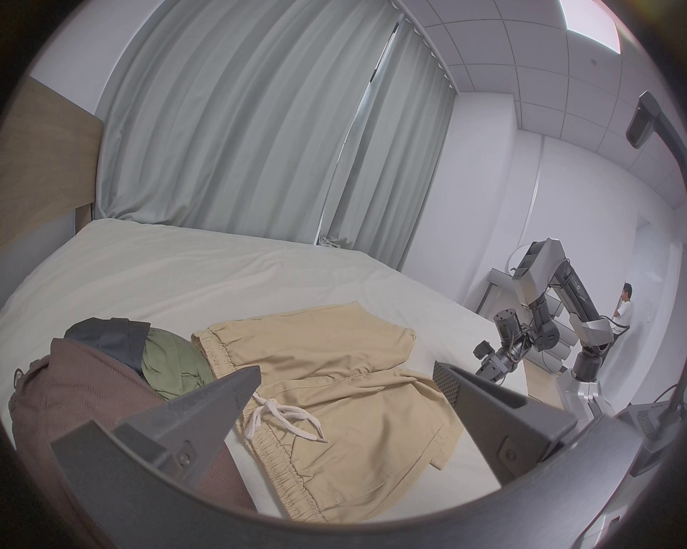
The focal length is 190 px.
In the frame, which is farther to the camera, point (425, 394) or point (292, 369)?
point (425, 394)

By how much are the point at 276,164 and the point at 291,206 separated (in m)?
0.288

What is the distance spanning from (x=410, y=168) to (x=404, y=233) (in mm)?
740

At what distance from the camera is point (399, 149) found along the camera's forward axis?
1497 millimetres

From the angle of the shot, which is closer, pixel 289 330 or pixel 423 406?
pixel 423 406

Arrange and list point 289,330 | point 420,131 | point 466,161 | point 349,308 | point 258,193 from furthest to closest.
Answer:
point 466,161, point 420,131, point 258,193, point 349,308, point 289,330

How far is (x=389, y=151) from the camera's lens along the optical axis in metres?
1.479

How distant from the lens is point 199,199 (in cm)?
81.4

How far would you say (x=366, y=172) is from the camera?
139.0cm

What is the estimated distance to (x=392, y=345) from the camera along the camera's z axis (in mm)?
441

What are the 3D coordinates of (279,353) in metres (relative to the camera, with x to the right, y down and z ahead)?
(-0.092, 0.115, 0.250)

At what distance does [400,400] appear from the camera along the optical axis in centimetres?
28.3

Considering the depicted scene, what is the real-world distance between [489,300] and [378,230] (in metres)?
1.740

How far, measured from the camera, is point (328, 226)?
1.469 m

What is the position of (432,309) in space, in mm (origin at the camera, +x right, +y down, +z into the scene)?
(427, 166, 829)

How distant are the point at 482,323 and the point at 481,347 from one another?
2.282 feet

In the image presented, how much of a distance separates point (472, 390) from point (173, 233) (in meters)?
1.045

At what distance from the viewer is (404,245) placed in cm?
218.6

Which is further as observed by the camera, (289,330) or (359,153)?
(359,153)

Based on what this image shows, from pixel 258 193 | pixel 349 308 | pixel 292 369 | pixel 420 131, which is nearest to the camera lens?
pixel 292 369

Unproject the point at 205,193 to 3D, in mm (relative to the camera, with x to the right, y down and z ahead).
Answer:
(-758, -449, 831)

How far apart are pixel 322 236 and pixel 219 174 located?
86.0 centimetres

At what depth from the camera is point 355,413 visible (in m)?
0.244
